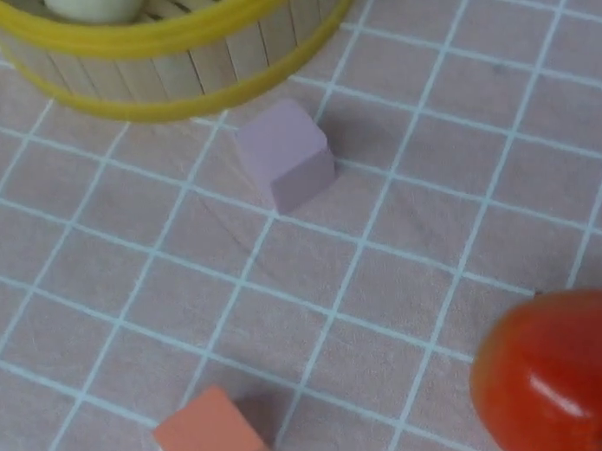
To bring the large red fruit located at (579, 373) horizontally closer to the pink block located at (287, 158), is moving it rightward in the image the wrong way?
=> Yes
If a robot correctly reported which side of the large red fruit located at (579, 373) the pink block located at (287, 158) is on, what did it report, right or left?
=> Left
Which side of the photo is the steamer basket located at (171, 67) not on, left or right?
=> Right
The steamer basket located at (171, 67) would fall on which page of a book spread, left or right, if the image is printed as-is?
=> Left
